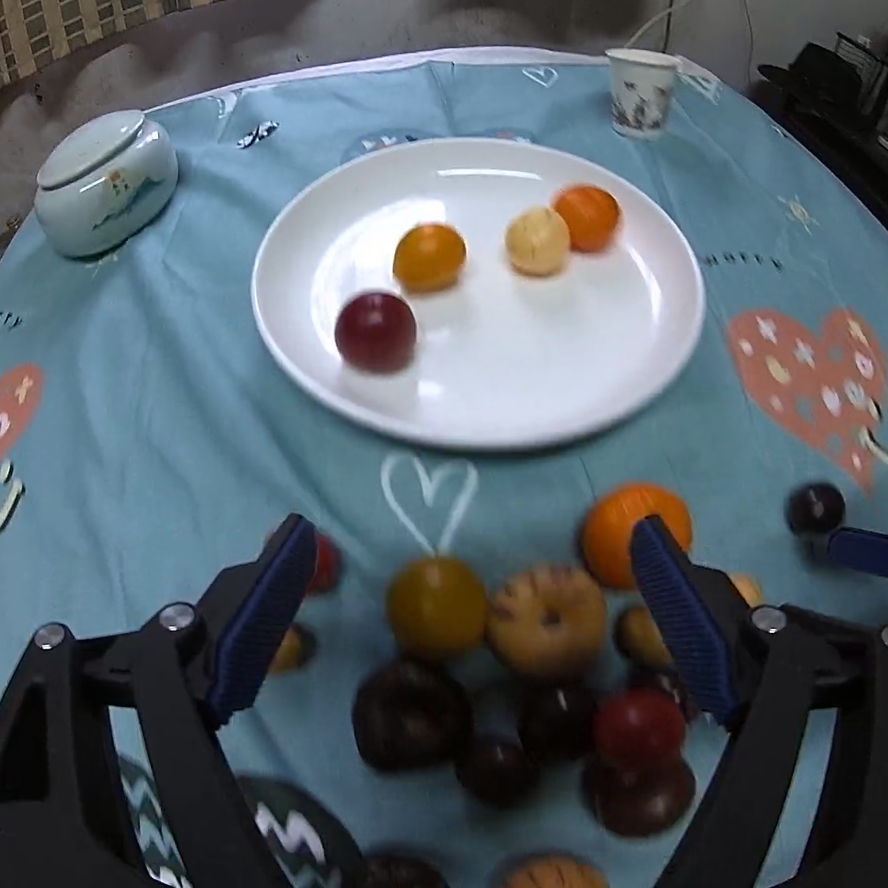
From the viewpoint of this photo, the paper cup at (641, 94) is 36.8 centimetres away.
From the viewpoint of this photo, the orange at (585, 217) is 27.3 centimetres away.
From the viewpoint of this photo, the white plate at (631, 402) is 19.8 centimetres away.
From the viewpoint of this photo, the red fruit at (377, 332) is 21.6 centimetres away.
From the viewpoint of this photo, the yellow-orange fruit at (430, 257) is 25.0 centimetres away.
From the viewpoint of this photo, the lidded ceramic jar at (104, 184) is 26.0 centimetres away.
